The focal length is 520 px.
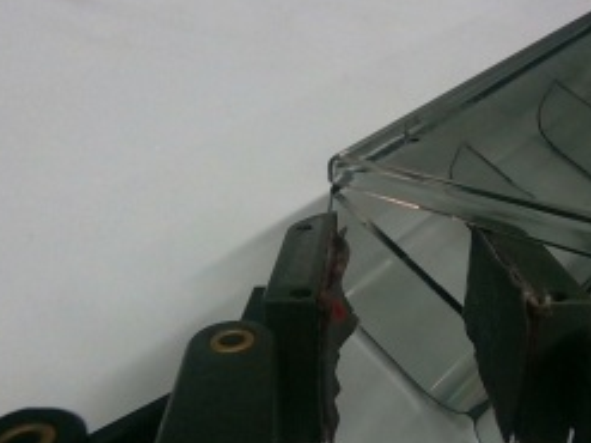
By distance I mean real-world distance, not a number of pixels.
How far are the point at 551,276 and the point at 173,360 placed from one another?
10.4cm

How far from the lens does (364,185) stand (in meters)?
0.11

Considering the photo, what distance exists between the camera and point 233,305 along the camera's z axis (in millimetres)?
155

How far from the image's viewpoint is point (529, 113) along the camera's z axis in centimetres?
20.3

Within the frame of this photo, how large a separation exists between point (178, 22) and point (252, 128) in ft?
0.23

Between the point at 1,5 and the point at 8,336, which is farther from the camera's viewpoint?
the point at 1,5

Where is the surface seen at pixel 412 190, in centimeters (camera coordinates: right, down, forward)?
(2.5, -0.7, 10.9)

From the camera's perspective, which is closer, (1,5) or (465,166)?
(465,166)

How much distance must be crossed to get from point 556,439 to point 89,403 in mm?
112

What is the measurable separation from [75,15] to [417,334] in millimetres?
189

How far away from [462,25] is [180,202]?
17.0cm

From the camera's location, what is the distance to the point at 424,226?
175 mm

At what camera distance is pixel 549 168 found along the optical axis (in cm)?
19.7

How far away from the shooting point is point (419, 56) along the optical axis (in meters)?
0.23

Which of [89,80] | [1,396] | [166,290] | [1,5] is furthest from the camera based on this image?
[1,5]

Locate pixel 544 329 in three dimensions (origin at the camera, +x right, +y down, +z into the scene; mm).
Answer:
(35, 15, 68)

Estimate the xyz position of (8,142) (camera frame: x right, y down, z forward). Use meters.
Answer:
(-0.095, -0.026, 0.186)

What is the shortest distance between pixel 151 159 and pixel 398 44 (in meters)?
0.12

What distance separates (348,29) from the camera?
0.790 feet

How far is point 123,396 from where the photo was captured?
13.8cm

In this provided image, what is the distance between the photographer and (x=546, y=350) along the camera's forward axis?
6.9 centimetres

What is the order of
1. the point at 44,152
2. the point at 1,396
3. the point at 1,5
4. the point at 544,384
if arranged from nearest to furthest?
the point at 544,384 < the point at 1,396 < the point at 44,152 < the point at 1,5

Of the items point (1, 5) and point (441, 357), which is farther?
point (1, 5)
